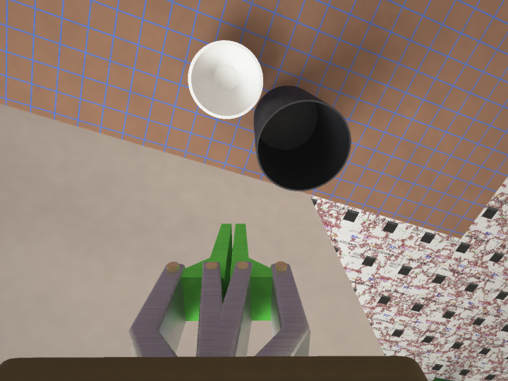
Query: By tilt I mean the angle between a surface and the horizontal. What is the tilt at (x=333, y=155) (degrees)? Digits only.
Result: 88
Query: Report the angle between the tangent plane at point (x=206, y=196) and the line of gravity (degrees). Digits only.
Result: 0
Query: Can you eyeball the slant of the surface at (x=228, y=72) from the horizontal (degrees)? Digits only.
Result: 0
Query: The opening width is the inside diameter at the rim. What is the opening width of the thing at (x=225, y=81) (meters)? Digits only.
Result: 0.098
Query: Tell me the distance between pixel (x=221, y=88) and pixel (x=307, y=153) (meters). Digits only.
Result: 0.171
